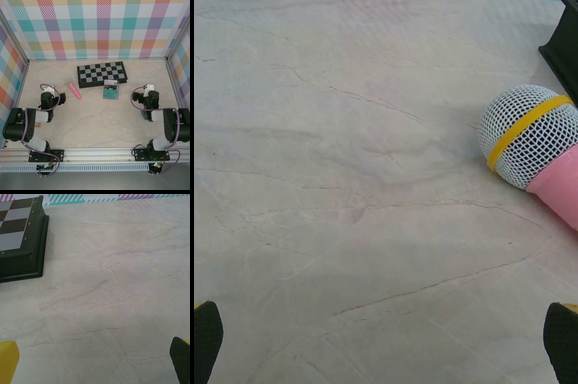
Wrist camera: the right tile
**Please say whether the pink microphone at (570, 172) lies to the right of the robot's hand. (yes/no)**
Yes

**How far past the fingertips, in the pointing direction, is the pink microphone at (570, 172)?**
3.0 in

